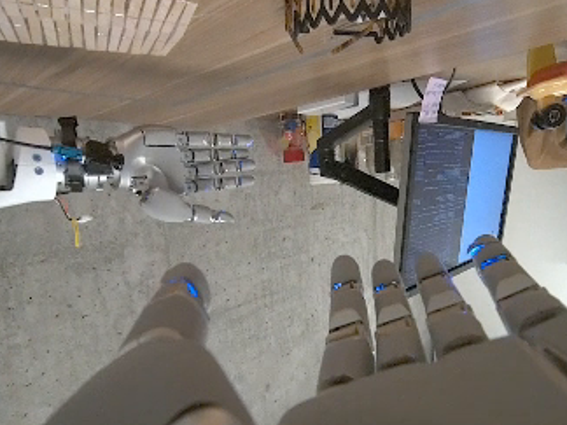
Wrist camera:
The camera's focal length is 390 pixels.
Depth to the spot at (489, 37), please.
56.7cm
checking depth order, the headband at (347, 4) or the spot at (412, 60) nearer the camera?
the headband at (347, 4)
i need the depth for the spot at (249, 42)
53.1cm
Who is nearer to the camera, the spot at (331, 247) or the spot at (93, 287)?
the spot at (93, 287)
What depth does the camera see the spot at (30, 303) at?
85.2cm
From the camera, how far is the spot at (279, 355)?
139.8cm
What distance separates the spot at (30, 303) from the headband at (347, 4)?
84.6cm
